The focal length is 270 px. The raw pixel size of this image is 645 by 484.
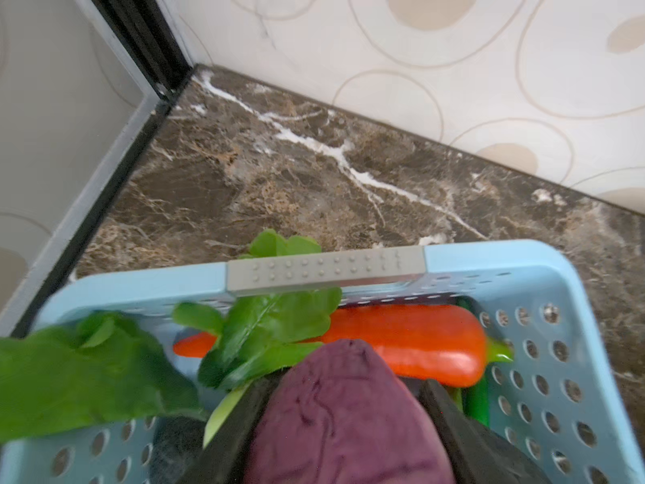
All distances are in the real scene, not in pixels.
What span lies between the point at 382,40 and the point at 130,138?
0.810ft

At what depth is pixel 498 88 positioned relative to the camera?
18.1 cm

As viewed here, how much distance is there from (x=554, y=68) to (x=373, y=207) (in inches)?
5.49

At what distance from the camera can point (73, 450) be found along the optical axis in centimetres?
10.8

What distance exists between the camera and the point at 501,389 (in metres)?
0.15

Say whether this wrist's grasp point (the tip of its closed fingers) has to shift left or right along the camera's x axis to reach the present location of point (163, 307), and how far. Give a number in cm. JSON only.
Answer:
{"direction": "left", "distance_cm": 7.2}

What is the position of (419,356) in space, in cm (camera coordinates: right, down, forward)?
(5.0, 5.5, 13.5)

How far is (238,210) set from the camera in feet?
0.67

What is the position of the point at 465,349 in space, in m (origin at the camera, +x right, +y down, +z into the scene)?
(0.072, 0.051, 0.130)

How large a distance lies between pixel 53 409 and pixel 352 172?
0.19 metres

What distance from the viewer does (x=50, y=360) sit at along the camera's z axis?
9.9 centimetres

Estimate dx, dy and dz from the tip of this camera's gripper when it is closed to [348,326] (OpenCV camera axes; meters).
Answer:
(0.008, -0.008, 0.053)

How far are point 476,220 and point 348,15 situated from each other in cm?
16.4

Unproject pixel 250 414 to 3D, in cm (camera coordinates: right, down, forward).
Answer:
(-2.0, 4.5, 7.8)

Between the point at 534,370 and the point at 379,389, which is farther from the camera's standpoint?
the point at 534,370

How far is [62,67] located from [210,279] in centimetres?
22.4

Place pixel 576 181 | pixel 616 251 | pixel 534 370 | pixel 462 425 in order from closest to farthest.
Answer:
pixel 462 425 < pixel 534 370 < pixel 616 251 < pixel 576 181

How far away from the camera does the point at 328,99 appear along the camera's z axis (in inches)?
9.56

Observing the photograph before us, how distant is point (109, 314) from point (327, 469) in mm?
98

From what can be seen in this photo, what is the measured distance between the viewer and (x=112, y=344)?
0.366 feet

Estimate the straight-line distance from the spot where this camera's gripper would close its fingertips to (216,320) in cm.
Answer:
6.0

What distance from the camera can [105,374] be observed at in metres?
0.11

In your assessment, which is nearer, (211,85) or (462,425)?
(462,425)

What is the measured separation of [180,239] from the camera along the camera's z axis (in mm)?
199

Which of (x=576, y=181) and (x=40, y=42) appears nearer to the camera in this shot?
(x=40, y=42)

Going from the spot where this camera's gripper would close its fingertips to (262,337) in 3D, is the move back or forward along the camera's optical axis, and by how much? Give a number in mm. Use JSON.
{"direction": "forward", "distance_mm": 35}

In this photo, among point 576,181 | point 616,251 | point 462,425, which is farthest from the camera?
point 576,181
